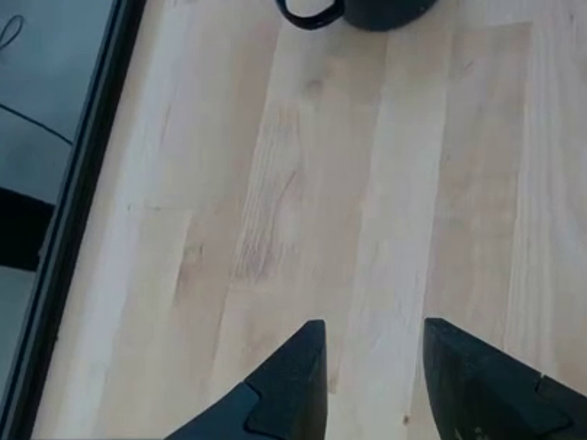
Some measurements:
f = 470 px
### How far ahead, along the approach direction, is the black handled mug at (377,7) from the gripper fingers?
26.3 centimeters ahead.

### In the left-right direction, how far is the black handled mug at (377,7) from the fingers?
It's 2.2 centimeters to the right.

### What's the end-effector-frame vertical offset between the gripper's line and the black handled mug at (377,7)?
10.4 centimeters up.

